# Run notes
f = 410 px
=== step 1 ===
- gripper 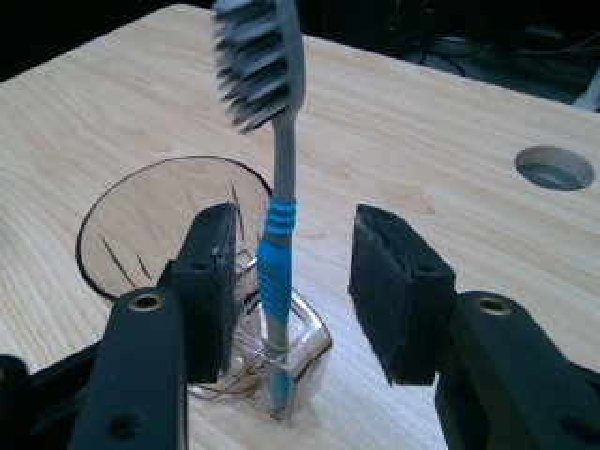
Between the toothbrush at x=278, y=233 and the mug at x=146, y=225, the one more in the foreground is the toothbrush.
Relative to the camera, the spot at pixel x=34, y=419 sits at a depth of 57 mm.
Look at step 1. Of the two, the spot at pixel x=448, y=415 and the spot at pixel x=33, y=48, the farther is the spot at pixel x=33, y=48.
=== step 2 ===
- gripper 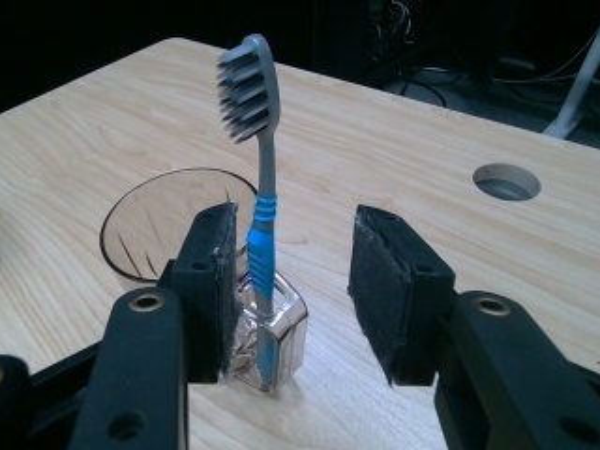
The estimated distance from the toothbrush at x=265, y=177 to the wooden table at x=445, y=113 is 344 mm.
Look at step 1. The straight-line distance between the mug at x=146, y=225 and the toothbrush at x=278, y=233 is 97 mm.
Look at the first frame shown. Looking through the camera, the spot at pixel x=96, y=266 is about 153 mm away.
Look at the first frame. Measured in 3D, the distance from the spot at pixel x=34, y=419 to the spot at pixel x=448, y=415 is 67 mm.
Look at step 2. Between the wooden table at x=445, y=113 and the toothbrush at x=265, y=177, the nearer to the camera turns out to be the toothbrush.
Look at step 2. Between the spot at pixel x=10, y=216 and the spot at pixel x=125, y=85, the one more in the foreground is the spot at pixel x=10, y=216.
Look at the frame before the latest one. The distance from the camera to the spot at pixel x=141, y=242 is 189 mm.
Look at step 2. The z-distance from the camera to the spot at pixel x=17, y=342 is 254 mm.
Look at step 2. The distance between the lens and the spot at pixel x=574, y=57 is 1705 mm.
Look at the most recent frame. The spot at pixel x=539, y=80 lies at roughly 1773 mm from the camera.
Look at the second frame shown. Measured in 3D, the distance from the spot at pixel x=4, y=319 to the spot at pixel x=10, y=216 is 122 mm.
